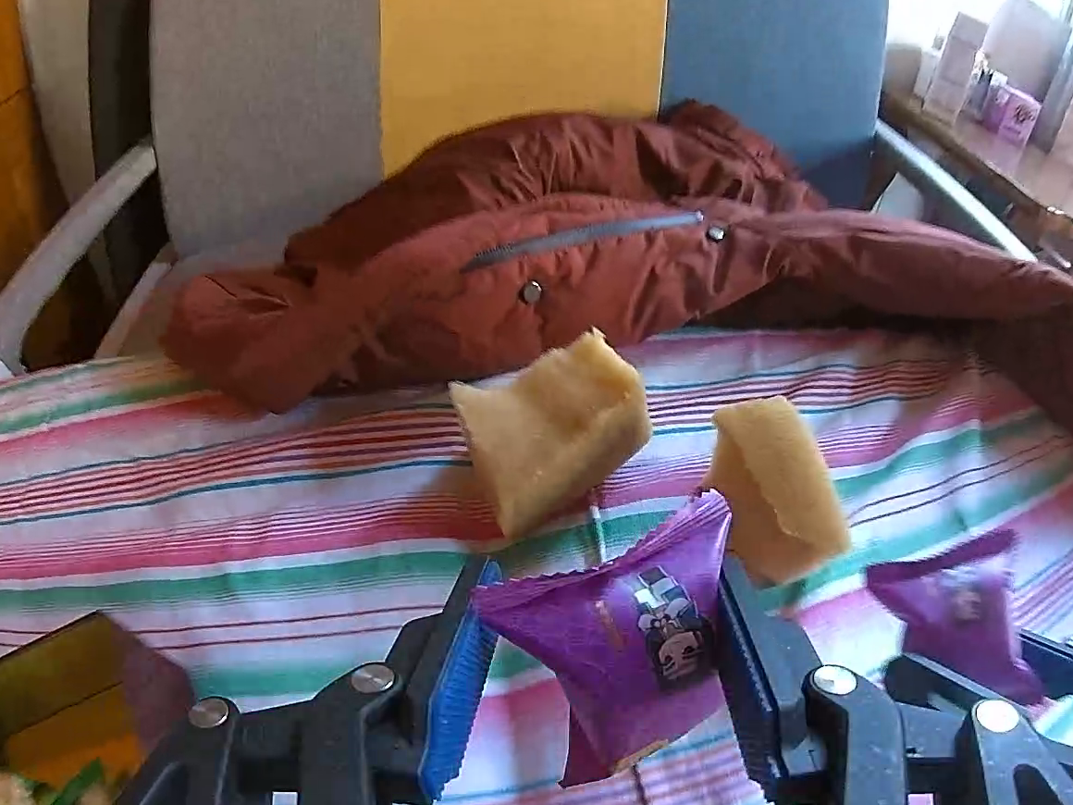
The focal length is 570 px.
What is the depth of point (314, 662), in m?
0.184
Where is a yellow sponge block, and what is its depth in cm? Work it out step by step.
Location: (549, 434)
Edges: (473, 464), (644, 398)
Apparent span = sqrt((644 - 473)^2 + (464 - 398)^2) = 183 px
Real span ≈ 7.0 cm
Depth = focal length * real span / apparent span = 570 * 7.0 / 183 = 21.8 cm
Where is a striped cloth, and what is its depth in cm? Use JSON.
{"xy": [272, 551], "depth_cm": 21.2}
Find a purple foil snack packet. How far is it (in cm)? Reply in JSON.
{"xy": [626, 638], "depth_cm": 10.2}
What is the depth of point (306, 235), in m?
0.376
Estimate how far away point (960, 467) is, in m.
0.282
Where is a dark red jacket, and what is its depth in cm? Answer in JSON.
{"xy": [529, 233], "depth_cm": 25.9}
